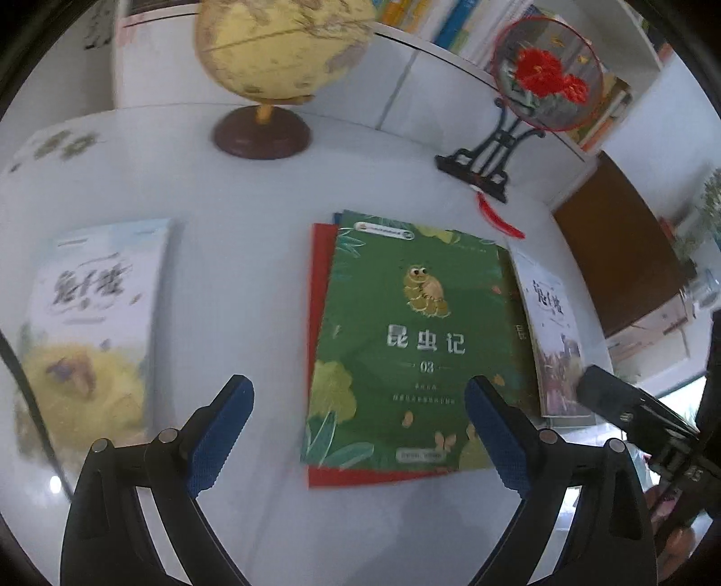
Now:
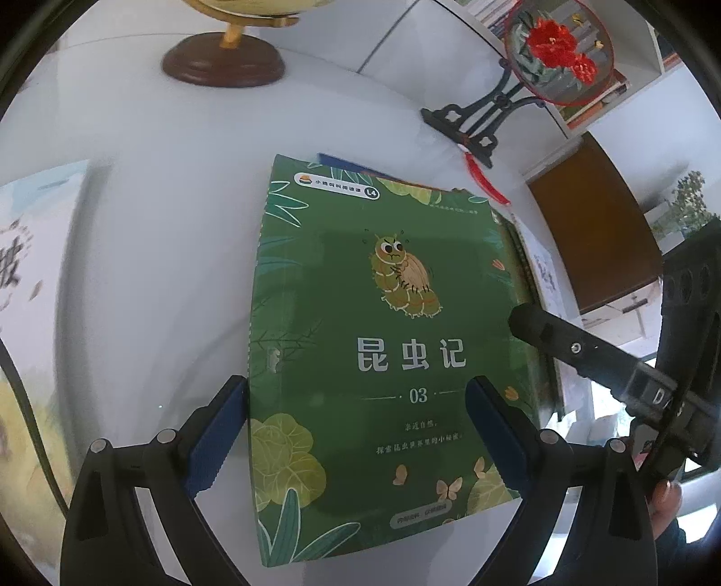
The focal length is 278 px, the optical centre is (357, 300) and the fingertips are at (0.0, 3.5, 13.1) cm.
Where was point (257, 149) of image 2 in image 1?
[298, 208]
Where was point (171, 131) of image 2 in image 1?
[228, 198]
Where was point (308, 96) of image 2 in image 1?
[331, 161]
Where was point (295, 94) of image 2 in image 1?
[323, 159]
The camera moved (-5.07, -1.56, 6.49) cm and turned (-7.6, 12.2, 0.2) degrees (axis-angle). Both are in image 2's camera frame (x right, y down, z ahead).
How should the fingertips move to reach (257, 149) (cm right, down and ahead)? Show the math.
In image 1: (298, 208)
Lens distortion: too large to triangulate
Depth by eye ≈ 16.5 cm
Right of the camera ≈ -7.0 cm
Down from the camera ≈ -10.6 cm
Offset = (right, down, depth) - fingertips = (-7.0, -10.6, 16.5) - (0.0, 3.5, 13.1) = (-7.0, -14.1, 3.4) cm
If I closed now, would that point be between the fingertips? no
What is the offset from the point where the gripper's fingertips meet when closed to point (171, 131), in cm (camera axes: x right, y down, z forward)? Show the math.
In image 1: (228, 198)
Lens distortion: too large to triangulate
Depth by eye ≈ 13.3 cm
Right of the camera ≈ -12.9 cm
Down from the camera ≈ -11.7 cm
Offset = (right, down, depth) - fingertips = (-12.9, -11.7, 13.3) - (0.0, 3.5, 13.1) = (-12.9, -15.2, 0.2) cm
If I closed now, would that point be between the fingertips? no
